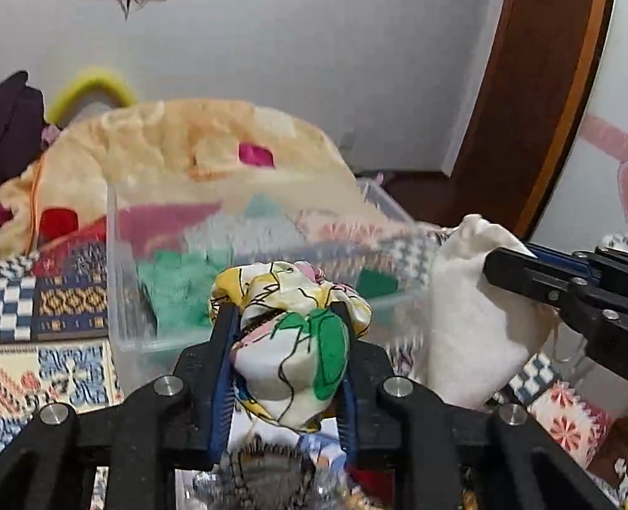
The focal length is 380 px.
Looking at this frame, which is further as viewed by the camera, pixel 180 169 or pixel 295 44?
pixel 295 44

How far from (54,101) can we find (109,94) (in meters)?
0.238

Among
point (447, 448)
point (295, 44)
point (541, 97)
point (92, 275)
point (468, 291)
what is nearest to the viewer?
point (447, 448)

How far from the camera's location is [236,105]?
0.852 meters

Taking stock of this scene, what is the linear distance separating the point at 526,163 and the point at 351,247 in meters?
1.971

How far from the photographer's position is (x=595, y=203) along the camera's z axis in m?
1.096

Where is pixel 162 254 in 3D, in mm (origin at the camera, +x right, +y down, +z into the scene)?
(-128, 1, 308)

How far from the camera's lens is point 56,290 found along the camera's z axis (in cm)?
26.9

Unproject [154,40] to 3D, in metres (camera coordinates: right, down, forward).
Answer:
(-0.619, -0.833, 1.234)

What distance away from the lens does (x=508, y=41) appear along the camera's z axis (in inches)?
71.83

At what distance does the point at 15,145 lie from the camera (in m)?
0.591

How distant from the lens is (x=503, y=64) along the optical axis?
6.265ft

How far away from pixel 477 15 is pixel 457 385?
244.3cm

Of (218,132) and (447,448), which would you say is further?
(218,132)

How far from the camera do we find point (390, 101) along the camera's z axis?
195.8 cm

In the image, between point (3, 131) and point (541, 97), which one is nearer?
point (3, 131)

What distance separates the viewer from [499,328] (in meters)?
0.165

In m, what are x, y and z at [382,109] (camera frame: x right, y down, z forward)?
(0.385, -0.786, 1.968)

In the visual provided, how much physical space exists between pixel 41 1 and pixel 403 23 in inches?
66.65

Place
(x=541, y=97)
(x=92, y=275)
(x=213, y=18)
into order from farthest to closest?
(x=541, y=97) > (x=213, y=18) > (x=92, y=275)

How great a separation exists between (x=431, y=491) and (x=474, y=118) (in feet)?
8.334

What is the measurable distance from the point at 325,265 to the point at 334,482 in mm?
217

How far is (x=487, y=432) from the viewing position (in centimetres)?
7.2
